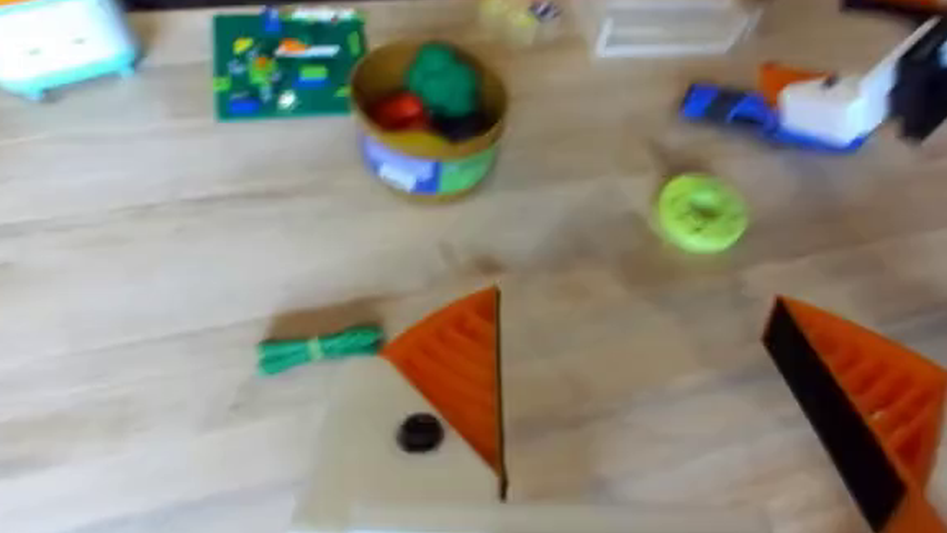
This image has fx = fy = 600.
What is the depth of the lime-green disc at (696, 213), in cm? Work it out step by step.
True size ≈ 9.4 cm
Edge pixels: (656, 213), (746, 213)
Size in pixels = 746 - 656 = 90 px
Depth = focal length × true size / size in pixels = 600 × 9.4 / 90 = 62.7 cm
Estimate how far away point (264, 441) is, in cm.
46.7
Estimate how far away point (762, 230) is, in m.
0.631
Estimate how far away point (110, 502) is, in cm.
43.7
